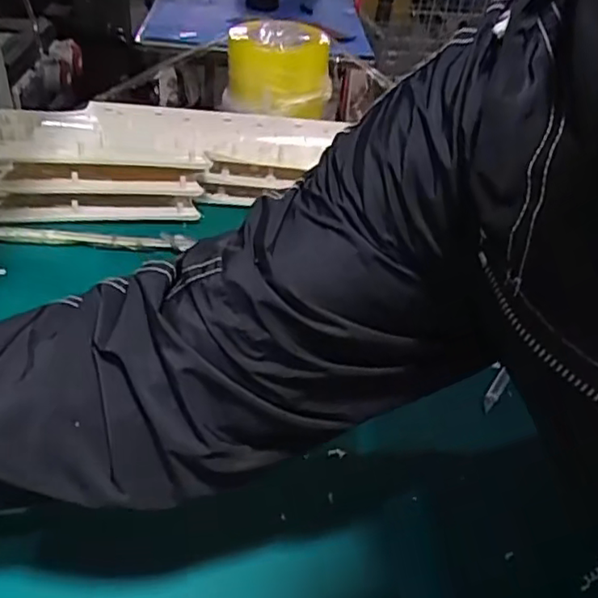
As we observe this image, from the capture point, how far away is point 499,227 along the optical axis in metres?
0.22

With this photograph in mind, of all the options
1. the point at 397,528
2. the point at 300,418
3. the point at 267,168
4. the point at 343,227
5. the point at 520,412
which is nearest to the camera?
the point at 343,227

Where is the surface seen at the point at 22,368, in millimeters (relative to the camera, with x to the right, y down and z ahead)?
(-148, 37, 334)

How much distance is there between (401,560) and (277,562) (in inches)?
3.76

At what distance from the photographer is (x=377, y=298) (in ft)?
0.93

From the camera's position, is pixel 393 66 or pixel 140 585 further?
pixel 393 66

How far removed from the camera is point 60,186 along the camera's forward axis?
763 millimetres

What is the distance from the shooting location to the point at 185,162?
756 mm

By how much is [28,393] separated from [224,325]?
115mm

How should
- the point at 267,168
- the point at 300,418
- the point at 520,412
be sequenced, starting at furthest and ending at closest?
1. the point at 267,168
2. the point at 520,412
3. the point at 300,418

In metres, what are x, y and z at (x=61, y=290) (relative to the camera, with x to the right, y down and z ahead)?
(-0.277, -0.010, 0.727)

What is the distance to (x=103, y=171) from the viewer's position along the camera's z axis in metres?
0.75

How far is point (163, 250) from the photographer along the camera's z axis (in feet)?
2.46

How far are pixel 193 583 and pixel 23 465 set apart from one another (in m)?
0.19

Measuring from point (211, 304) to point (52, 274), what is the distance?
498 millimetres

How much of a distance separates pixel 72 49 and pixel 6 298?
102.9cm

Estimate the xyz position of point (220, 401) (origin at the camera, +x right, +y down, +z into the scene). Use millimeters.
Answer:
(-40, 52, 318)

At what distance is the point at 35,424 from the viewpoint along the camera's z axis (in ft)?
1.07

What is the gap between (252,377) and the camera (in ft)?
1.02

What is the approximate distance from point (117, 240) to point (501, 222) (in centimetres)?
60.4

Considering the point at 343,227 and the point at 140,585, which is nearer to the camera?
the point at 343,227

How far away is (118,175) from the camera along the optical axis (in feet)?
2.48

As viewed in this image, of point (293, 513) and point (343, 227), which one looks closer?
point (343, 227)
